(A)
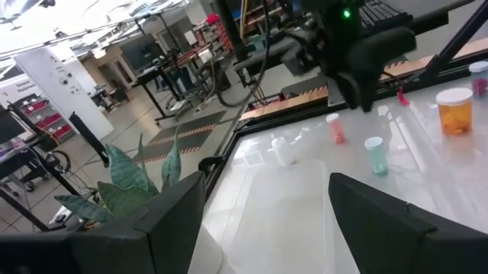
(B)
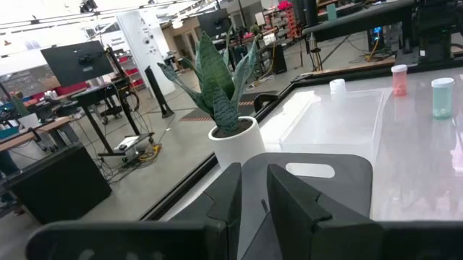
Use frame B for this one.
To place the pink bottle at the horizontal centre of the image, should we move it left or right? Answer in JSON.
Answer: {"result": "left"}
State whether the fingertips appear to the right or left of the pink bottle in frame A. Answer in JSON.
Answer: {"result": "left"}
